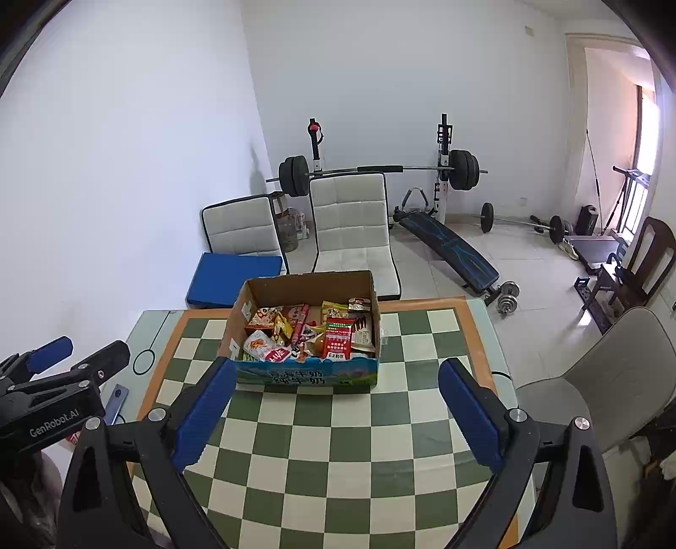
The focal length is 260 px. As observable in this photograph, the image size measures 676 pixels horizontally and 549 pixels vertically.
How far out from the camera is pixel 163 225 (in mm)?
1012

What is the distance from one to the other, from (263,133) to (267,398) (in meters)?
2.25

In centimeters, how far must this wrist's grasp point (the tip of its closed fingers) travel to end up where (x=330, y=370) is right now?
41.2

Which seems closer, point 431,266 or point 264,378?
point 264,378

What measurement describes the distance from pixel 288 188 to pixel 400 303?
155.4 cm

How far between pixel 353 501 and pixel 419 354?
384mm

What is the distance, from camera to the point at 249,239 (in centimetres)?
136.7

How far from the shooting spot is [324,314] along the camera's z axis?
713 mm

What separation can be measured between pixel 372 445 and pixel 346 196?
1276 millimetres

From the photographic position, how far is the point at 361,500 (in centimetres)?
36.5

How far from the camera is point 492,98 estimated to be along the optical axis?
1675 mm

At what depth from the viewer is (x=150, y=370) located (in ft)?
2.12

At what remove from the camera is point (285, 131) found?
2008 mm

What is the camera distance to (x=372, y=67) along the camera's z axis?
161.8cm

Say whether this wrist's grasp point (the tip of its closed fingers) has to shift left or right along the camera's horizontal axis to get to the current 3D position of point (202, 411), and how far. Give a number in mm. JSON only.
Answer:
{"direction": "left", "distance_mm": 52}

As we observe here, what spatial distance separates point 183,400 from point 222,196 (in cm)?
167.8

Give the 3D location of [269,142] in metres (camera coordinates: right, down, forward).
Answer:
(-0.603, -1.283, 2.072)

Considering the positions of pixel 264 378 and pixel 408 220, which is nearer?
pixel 264 378

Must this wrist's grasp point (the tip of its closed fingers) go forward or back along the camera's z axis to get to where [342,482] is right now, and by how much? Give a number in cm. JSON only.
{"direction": "forward", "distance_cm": 27.0}

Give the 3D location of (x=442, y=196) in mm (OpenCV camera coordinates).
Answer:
(1024, -837, 2254)

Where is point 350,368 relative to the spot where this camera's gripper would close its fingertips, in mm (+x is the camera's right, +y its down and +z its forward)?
(30, 136, 382)

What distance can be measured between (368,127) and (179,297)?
1987 mm

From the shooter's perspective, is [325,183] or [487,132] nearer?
[325,183]

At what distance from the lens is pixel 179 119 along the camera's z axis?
0.97m

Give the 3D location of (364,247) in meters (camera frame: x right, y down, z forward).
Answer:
(0.178, -0.224, 1.600)

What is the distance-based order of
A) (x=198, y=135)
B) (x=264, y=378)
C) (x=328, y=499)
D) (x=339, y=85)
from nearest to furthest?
(x=328, y=499), (x=264, y=378), (x=198, y=135), (x=339, y=85)

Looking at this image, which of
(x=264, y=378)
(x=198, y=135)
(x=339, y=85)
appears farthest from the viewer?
(x=339, y=85)
